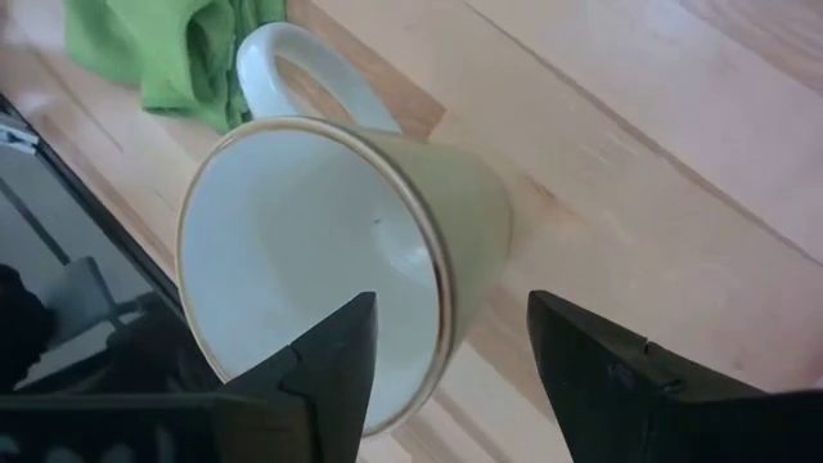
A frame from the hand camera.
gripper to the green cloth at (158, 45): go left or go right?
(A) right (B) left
(B)
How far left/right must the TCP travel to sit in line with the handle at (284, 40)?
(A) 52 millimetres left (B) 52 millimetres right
(A)
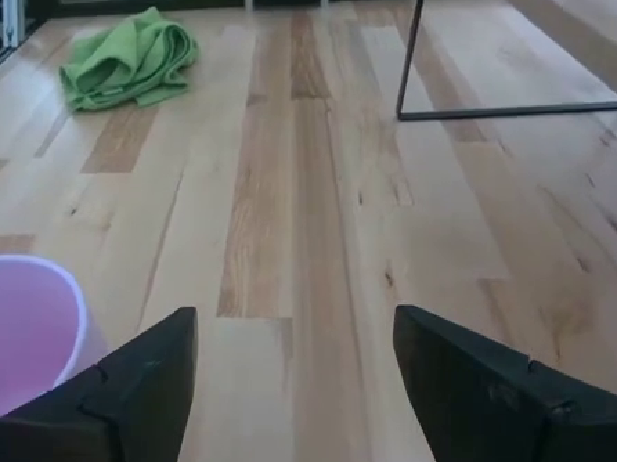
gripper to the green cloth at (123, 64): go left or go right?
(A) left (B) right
(A)
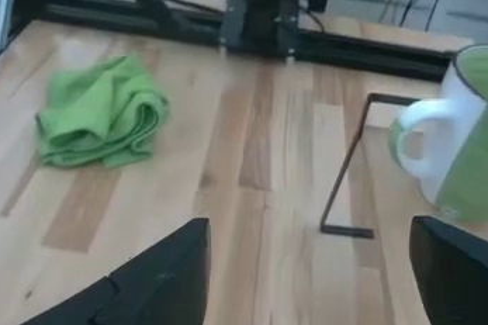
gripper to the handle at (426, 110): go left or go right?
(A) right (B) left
(A)
